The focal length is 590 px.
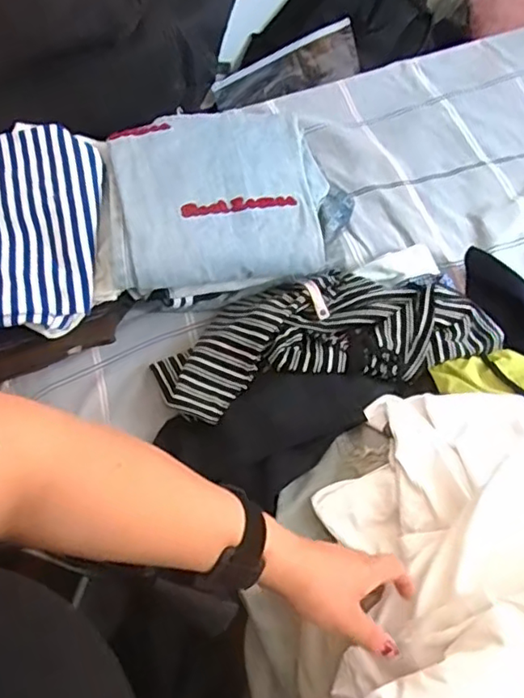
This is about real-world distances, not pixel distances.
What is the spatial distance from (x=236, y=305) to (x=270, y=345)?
118 mm

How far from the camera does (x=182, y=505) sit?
37.7 cm

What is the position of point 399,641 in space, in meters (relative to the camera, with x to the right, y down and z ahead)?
(0.112, 0.241, 0.502)

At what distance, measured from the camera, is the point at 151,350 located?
844mm

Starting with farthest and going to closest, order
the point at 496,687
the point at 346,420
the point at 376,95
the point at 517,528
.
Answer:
the point at 376,95 > the point at 346,420 > the point at 517,528 > the point at 496,687

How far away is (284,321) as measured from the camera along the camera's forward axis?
0.789m

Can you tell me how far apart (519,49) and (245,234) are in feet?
2.212

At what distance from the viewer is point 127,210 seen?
756mm

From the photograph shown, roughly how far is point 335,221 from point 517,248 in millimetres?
279

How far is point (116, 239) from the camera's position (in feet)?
2.436

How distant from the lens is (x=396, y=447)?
0.627 meters

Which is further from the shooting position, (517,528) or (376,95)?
(376,95)

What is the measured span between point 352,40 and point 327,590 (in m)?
1.106

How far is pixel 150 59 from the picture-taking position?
2.822 ft

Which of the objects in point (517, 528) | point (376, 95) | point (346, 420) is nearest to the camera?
point (517, 528)

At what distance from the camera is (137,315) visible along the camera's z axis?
2.834ft

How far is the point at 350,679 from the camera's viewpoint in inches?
19.88

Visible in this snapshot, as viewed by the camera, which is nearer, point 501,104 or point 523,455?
point 523,455

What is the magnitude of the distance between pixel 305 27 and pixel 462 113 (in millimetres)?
399

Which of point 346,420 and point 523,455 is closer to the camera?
point 523,455

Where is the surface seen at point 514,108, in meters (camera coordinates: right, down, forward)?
(0.416, -0.398, 1.001)

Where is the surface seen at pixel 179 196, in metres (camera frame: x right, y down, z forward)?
(-0.107, -0.197, 0.761)

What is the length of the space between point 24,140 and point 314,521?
60.2 cm
